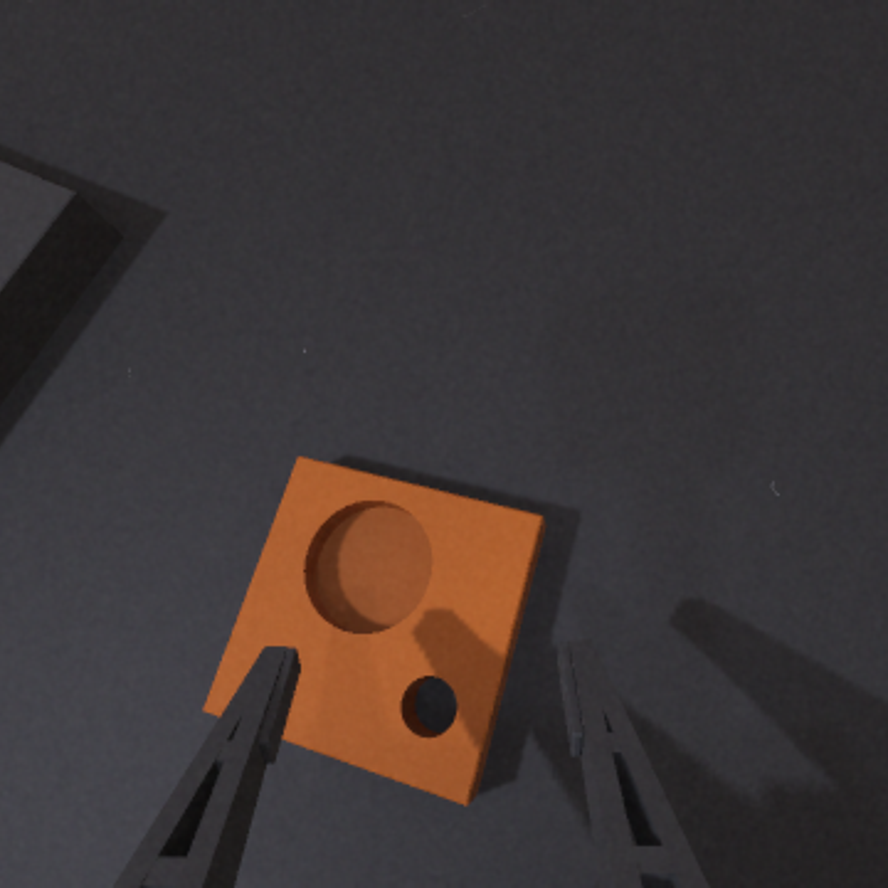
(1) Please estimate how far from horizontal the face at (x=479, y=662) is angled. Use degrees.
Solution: 0 deg.
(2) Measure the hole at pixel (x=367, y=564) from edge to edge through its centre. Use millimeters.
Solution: 31 millimeters.
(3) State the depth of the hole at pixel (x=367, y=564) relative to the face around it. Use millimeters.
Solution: 8 millimeters.
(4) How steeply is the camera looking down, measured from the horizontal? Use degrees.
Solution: 68 deg.
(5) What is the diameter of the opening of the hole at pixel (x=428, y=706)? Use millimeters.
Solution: 12 millimeters.
